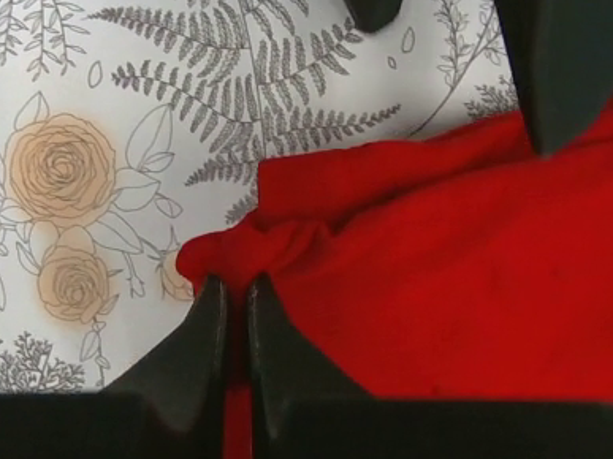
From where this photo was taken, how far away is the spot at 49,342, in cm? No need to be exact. 22 centimeters.
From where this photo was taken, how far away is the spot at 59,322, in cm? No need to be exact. 22 centimeters.
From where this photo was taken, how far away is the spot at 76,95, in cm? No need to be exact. 21 centimeters.
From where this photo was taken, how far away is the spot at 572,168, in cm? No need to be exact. 21 centimeters.
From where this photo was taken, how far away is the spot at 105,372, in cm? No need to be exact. 22 centimeters.
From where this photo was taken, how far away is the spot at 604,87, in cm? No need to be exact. 12 centimeters.
